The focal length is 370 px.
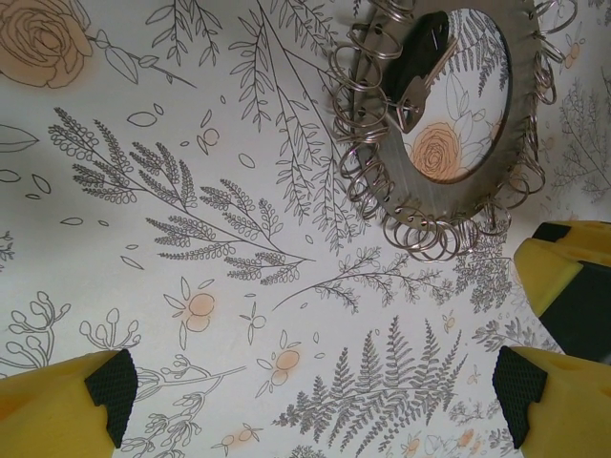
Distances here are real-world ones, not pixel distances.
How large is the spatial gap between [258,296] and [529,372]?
0.111 m

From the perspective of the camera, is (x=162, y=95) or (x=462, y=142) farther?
(x=462, y=142)

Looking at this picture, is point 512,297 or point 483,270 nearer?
point 483,270

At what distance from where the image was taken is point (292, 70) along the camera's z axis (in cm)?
14.5

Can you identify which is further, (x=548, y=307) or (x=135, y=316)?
(x=548, y=307)

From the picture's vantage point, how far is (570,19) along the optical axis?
0.227 meters

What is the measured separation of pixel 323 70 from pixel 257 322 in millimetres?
113

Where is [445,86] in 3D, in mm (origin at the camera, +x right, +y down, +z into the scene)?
(70, -73, 189)

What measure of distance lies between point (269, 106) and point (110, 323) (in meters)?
0.101

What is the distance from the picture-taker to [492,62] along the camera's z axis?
201 millimetres

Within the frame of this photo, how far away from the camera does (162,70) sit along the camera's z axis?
4.79 inches

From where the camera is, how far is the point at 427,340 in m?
0.243

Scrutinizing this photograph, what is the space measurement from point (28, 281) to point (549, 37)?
28.8 cm

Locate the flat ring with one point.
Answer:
(382, 182)

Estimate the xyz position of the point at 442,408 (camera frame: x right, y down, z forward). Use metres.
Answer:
(0.101, 0.136, 0.280)

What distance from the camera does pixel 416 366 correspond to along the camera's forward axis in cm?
24.6

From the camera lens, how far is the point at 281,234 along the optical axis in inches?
6.42

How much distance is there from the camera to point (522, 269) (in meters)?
0.203
